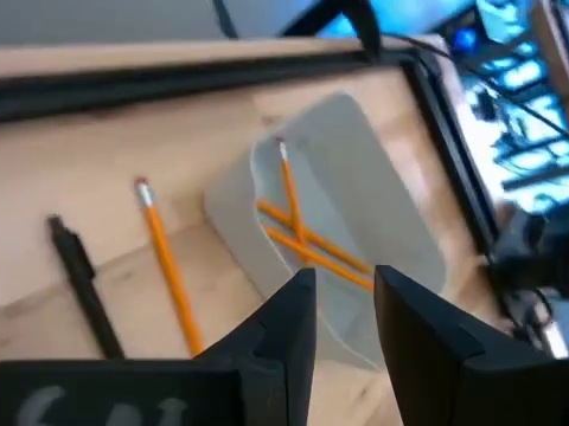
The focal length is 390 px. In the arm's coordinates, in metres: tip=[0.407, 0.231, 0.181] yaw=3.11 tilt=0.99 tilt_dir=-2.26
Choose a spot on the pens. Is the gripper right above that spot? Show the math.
Pens: pixel (85, 284)
Spot straight below the gripper: (124, 328)
Error right in the image ≈ -0.028 m
Error up in the image ≈ 0.023 m
Image right, in the arm's axes = (cos(yaw), sin(yaw)) = (cos(3.11), sin(3.11)) = (-1.000, 0.032)
Image up, in the arm's axes = (-sin(yaw), cos(yaw)) = (-0.032, -1.000)
Move = error right · image right + error up · image up = -0.028 · (-1.000, 0.032) + 0.023 · (-0.032, -1.000) = (0.027, -0.024) m
Target = tip + move = (0.407, 0.231) + (0.027, -0.024) = (0.434, 0.207) m
Length of the move = √(0.027² + (-0.024)²) = 0.036 m
Lined up (within 0.02 m)? 0.036 ≥ 0.02, so no
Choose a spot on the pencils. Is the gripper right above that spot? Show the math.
Pencils: pixel (168, 270)
Spot straight below the gripper: (124, 328)
Error right in the image ≈ 0.020 m
Error up in the image ≈ 0.039 m
Image right, in the arm's axes = (cos(yaw), sin(yaw)) = (cos(3.11), sin(3.11)) = (-1.000, 0.032)
Image up, in the arm's axes = (-sin(yaw), cos(yaw)) = (-0.032, -1.000)
Move = error right · image right + error up · image up = 0.020 · (-1.000, 0.032) + 0.039 · (-0.032, -1.000) = (-0.021, -0.038) m
Target = tip + move = (0.407, 0.231) + (-0.021, -0.038) = (0.386, 0.193) m
Length of the move = √((-0.021)² + (-0.038)²) = 0.043 m
Lined up (within 0.02 m)? 0.043 ≥ 0.02, so no
